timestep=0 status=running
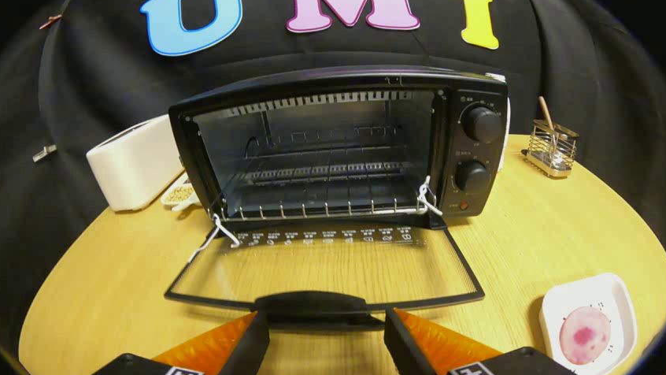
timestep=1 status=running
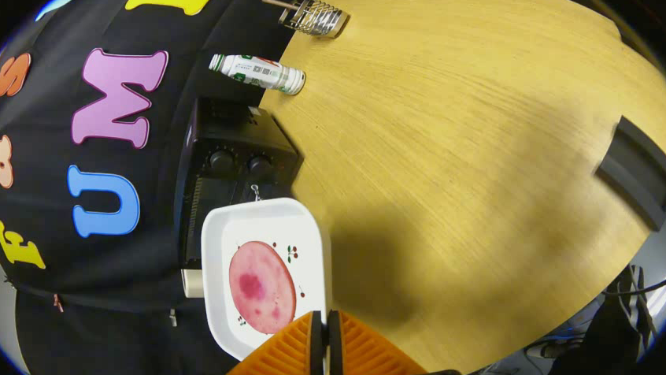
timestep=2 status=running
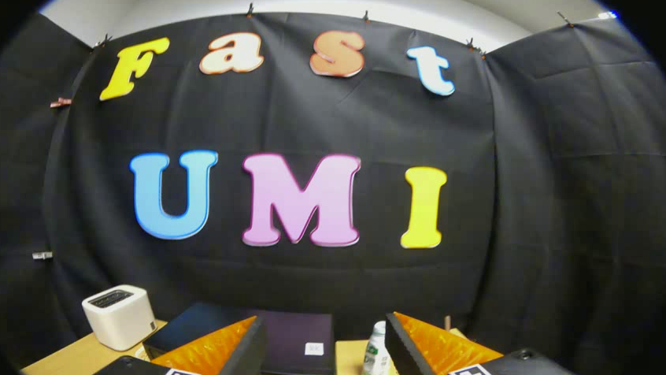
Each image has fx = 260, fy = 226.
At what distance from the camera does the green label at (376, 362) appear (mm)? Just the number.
400

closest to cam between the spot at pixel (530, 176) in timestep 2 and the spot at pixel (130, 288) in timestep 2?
spot at pixel (130, 288) in timestep 2

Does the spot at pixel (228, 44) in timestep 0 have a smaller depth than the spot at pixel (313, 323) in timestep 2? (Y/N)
N.

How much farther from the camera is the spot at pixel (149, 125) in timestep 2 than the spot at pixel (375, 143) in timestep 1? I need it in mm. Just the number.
441

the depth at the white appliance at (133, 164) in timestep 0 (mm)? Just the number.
369

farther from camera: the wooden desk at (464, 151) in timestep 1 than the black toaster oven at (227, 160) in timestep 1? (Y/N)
N.

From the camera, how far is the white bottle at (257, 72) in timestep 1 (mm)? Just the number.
424

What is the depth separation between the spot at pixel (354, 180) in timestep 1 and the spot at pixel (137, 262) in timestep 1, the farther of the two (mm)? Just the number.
492

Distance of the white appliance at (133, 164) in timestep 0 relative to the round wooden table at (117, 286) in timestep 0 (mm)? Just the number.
252

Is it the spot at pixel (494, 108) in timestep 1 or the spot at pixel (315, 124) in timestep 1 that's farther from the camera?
spot at pixel (315, 124) in timestep 1

